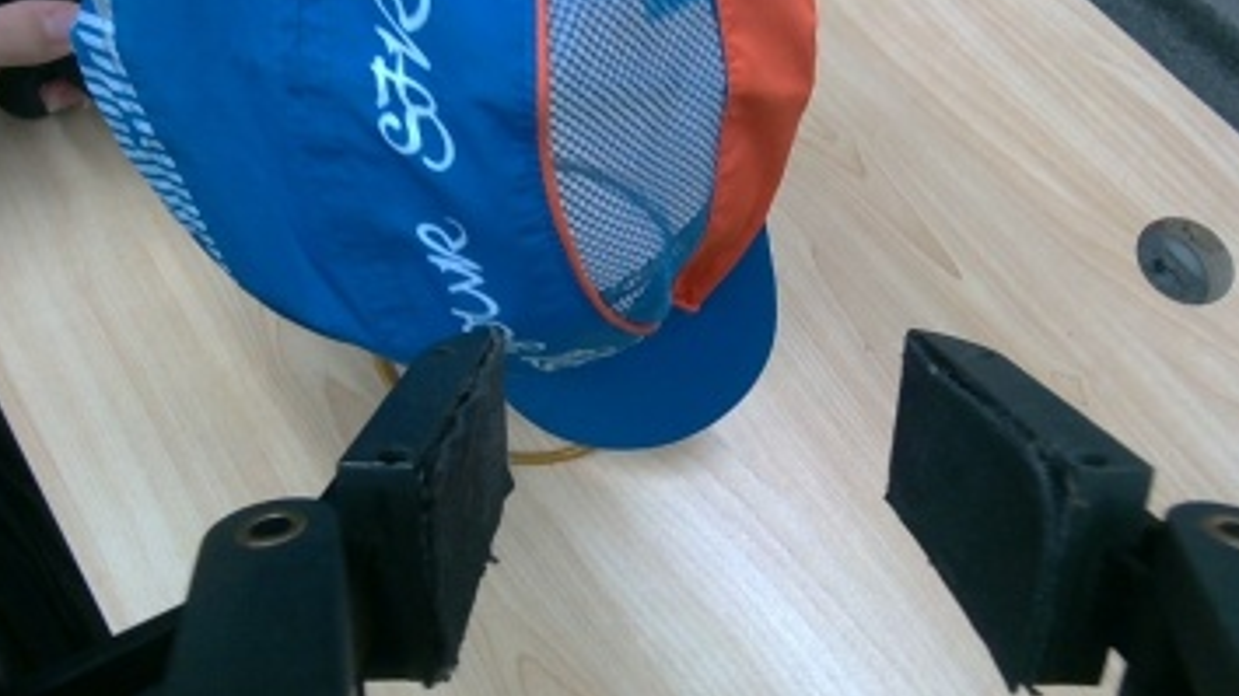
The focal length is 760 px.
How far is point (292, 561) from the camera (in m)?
0.063
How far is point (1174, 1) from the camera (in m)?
1.227
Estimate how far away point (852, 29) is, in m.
0.429
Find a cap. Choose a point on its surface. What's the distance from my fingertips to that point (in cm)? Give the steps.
Where the fingertips would meet: pixel (695, 393), depth: about 11.2 cm
Cap: pixel (453, 117), depth: about 13.8 cm
Ahead = object depth - fingertip depth = 13.8 - 11.2 = 2.6 cm
Right of the fingertips: about -4.2 cm
Down from the fingertips: about -4.9 cm
Straight-line distance = sqrt(ahead^2 + right^2 + down^2) = sqrt(2.6^2 + (-4.2)^2 + (-4.9)^2) = 7.0 cm
